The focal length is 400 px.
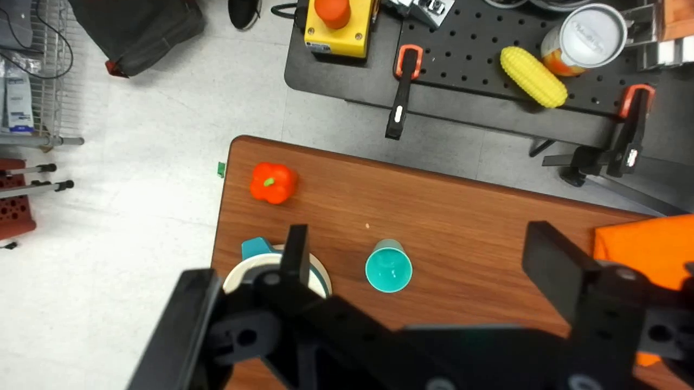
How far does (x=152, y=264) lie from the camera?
136.4cm

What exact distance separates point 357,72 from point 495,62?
0.563ft

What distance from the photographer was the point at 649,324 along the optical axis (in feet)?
0.36

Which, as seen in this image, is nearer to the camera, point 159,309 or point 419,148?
point 419,148

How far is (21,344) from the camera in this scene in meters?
1.46

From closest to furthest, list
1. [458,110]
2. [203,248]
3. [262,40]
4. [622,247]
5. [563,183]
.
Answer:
[622,247], [458,110], [563,183], [262,40], [203,248]

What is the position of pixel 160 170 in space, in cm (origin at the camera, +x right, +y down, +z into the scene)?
(-62.0, -8.3, 131.9)

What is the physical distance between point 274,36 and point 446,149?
628 mm

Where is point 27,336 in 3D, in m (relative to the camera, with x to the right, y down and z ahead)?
(-1.167, 0.516, 1.456)

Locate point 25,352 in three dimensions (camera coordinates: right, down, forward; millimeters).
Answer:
(-1181, 578, 1463)

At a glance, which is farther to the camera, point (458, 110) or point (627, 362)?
point (458, 110)

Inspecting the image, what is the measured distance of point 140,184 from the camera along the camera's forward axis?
133.6 cm

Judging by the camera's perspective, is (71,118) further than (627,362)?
Yes

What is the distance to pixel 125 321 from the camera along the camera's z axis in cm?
140.3

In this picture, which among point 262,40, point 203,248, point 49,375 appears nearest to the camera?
point 262,40

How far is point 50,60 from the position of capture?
1.28 meters

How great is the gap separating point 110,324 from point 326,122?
1.05m

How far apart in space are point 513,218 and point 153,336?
1.461ft

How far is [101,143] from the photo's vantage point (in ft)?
4.39

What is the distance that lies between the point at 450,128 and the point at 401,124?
2.455 ft

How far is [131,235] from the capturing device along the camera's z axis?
1364 mm

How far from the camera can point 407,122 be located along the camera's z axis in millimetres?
1197

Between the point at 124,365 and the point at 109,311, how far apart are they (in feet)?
0.67
